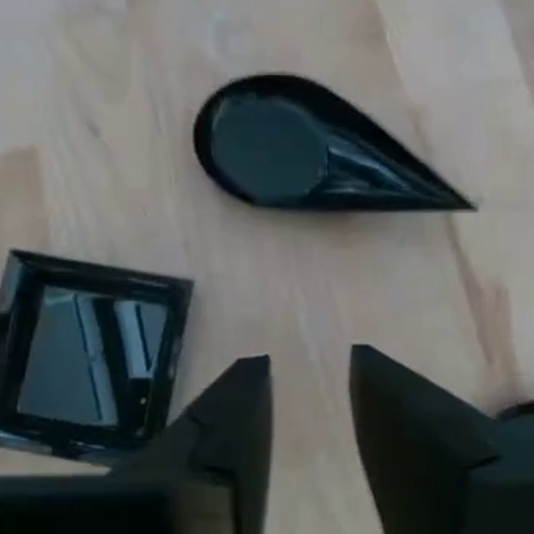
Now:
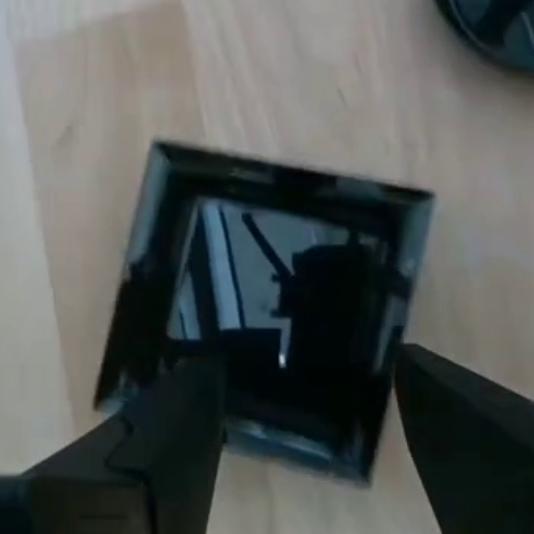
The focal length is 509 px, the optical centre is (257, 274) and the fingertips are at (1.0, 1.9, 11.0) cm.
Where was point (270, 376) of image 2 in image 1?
[95, 406]
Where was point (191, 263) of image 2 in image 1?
[38, 332]
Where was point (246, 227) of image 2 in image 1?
[76, 307]
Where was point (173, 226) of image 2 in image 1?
[24, 307]
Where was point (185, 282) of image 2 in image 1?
[35, 342]
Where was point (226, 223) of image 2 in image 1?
[62, 304]
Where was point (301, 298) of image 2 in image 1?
[113, 350]
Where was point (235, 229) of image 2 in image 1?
[69, 308]
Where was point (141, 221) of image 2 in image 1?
[3, 304]
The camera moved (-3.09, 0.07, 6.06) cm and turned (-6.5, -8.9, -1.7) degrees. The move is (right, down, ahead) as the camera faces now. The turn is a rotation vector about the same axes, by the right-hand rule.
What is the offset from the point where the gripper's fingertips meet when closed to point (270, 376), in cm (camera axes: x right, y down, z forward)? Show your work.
Match in image 1: (95, 406)
Lens distortion: small
Corrected for the turn = (95, 406) rotated by (6.5, 8.9, 1.7) degrees = (178, 339)
Parallax in x = 178 - 270 = -92 px
Pixels from centre = 178 - 257 = -79 px
Depth = (focal length * move right - pixels from centre * move ahead) / parallax = (509 * (-3.09) - (-79) * 6.06) / (-92) = (-1572.81 - (-478.74)) / (-92) = -1094.07 / (-92) = 11.9 cm
Right of the camera = (x - centre x) * depth / focal length = (270 - 257) * 11.9 / 509 = 0.3 cm
Down from the camera = (y - centre y) * depth / focal length = (376 - 274) * 11.9 / 509 = 2.4 cm
From the fingertips = (right, down, depth) - fingertips = (0.3, 2.4, 11.9) - (1.0, 1.9, 11.0) = (-0.7, 0.5, 0.9) cm
Between the fingers? maybe
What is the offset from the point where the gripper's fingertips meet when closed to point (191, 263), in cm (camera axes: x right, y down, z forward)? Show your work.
Match in image 1: (38, 332)
Lens distortion: small
Corrected for the turn = (38, 332) rotated by (6.5, 8.9, 1.7) degrees = (127, 267)
Parallax in x = 127 - 191 = -64 px
Pixels from centre = 127 - 257 = -130 px
Depth = (focal length * move right - pixels from centre * move ahead) / parallax = (509 * (-3.09) - (-130) * 6.06) / (-64) = (-1572.81 - (-787.8)) / (-64) = -785.01 / (-64) = 12.3 cm
Right of the camera = (x - centre x) * depth / focal length = (191 - 257) * 12.3 / 509 = -1.6 cm
Down from the camera = (y - centre y) * depth / focal length = (263 - 274) * 12.3 / 509 = -0.3 cm
From the fingertips = (right, down, depth) - fingertips = (-1.6, -0.3, 12.3) - (1.0, 1.9, 11.0) = (-2.6, -2.2, 1.3) cm
Between the fingers? no
